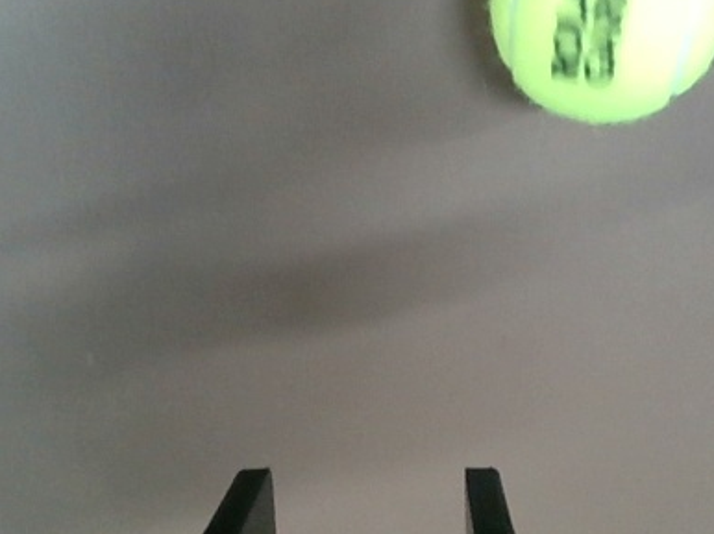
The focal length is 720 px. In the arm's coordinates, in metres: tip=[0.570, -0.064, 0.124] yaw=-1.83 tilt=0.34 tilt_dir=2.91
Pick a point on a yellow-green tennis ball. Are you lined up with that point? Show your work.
Yellow-green tennis ball: pixel (609, 0)
Going straight down, the gripper lands at: (379, 250)
Error right in the image ~ 0.061 m
Error up in the image ~ 0.101 m
Image right, in the arm's axes = (cos(yaw), sin(yaw)) = (cos(-1.83), sin(-1.83)) = (-0.256, -0.967)
Image up, in the arm's axes = (-sin(yaw), cos(yaw)) = (0.967, -0.256)
Move = error right * image right + error up * image up = 0.061 * (-0.256, -0.967) + 0.101 * (0.967, -0.256) = (0.082, -0.085) m
Goal = tip + move = (0.570, -0.064) + (0.082, -0.085) = (0.652, -0.149) m
Length of the move = sqrt(0.082**2 + (-0.085)**2) = 0.118 m
Lined up (within 0.02 m)? 0.118 >= 0.02, so no
